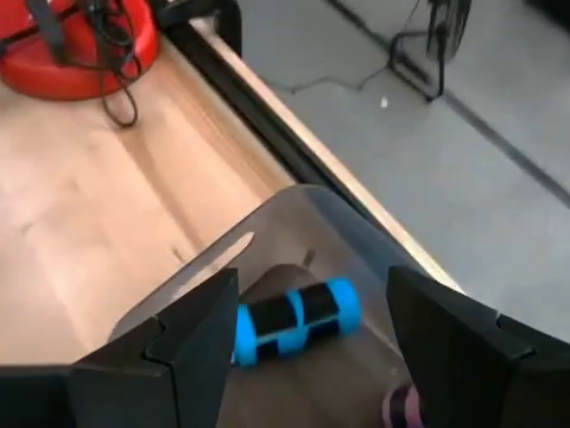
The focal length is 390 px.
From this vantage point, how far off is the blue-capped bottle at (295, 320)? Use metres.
Looks like 0.217 m.
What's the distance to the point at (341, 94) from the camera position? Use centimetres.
157.4 cm from the camera.
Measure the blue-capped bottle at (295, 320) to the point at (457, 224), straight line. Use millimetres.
It comes to 1257 mm.
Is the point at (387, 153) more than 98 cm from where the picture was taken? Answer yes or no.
Yes
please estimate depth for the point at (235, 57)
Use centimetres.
I'd estimate 36.4 cm.
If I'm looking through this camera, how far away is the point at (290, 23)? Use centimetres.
177.1 cm.
